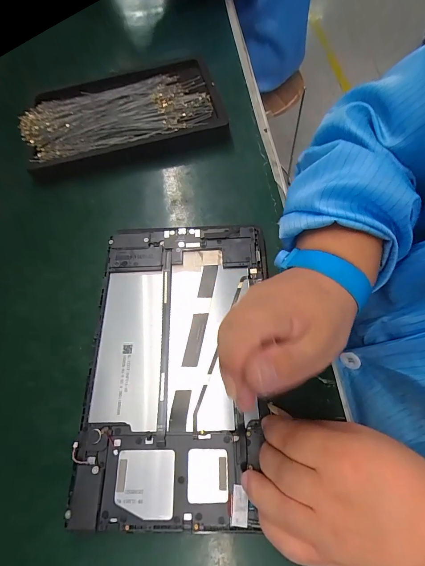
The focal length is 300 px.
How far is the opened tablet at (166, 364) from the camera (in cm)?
25.0
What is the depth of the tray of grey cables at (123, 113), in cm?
39.7
